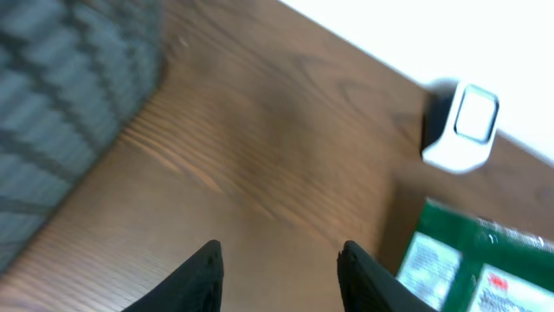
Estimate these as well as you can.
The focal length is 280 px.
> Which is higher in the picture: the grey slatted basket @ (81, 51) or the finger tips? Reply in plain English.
The grey slatted basket @ (81, 51) is higher in the picture.
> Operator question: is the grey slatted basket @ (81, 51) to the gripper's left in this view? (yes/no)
Yes.
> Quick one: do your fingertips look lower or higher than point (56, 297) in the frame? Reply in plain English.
The fingertips are higher in the frame.
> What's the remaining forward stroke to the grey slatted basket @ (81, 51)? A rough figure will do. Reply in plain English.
Measured along the approach axis, the fingertips are short of the grey slatted basket @ (81, 51) by 0.11 m.
